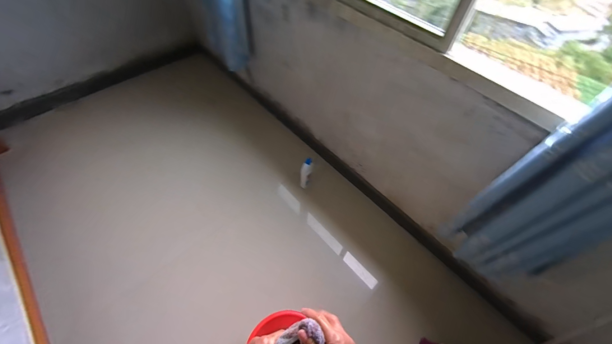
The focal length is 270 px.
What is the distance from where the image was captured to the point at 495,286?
1.224m

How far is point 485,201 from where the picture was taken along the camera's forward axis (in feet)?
2.781

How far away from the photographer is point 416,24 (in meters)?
0.868

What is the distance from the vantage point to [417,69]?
0.974 m

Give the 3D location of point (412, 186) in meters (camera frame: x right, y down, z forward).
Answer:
(0.511, 0.068, 1.290)

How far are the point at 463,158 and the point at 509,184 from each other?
26.4 centimetres

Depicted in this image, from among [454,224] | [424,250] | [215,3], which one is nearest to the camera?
[454,224]

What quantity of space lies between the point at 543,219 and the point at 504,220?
96 mm

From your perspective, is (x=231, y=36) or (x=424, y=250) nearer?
(x=424, y=250)

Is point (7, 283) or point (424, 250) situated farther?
point (424, 250)

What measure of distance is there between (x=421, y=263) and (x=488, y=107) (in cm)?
82.6

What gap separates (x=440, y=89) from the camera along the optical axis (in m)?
0.942

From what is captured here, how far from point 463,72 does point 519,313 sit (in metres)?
1.074

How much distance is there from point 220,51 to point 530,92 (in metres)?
1.604

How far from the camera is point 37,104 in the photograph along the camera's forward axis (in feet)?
5.486

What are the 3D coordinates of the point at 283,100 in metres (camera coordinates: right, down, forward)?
(-0.149, -0.478, 1.778)

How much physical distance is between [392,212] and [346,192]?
279 mm

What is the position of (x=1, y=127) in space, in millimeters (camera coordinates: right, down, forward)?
(-1796, -262, 1584)

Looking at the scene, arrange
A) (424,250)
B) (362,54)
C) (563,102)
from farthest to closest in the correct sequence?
(424,250)
(362,54)
(563,102)

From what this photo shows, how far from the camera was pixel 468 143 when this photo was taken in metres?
0.964

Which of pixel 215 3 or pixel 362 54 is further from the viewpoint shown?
pixel 215 3

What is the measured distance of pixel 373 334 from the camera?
1349 millimetres

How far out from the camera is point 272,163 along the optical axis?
8.538 feet
